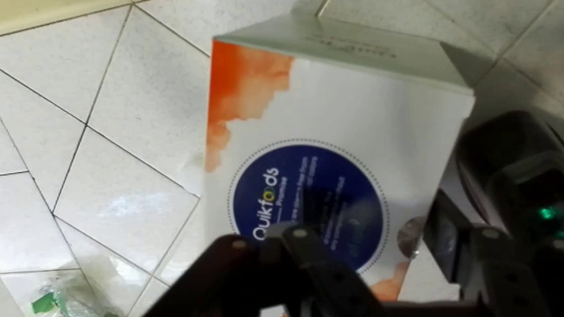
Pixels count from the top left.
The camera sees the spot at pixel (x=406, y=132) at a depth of 14 cm.
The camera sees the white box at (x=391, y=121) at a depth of 14 cm.
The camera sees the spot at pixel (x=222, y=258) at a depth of 11 cm.
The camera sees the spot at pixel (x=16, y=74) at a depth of 32 cm.
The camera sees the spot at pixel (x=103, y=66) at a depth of 30 cm.
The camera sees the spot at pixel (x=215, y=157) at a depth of 16 cm.
